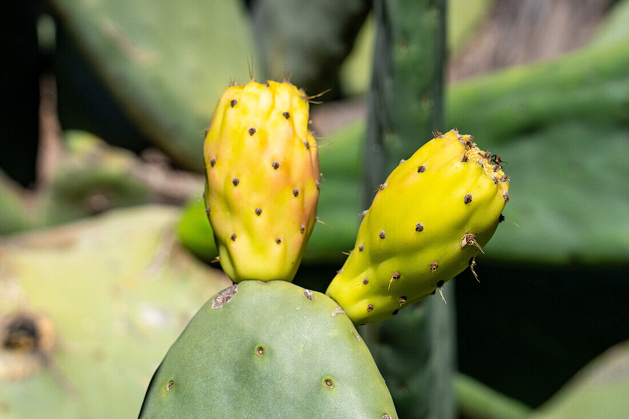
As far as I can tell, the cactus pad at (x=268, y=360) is 32 cm from the camera.
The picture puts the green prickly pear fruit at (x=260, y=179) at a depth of 34 cm.
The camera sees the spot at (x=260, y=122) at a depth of 33 cm.
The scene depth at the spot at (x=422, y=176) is 31 cm.
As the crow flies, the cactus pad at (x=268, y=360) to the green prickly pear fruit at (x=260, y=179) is 7 cm.
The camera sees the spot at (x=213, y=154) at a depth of 34 cm.
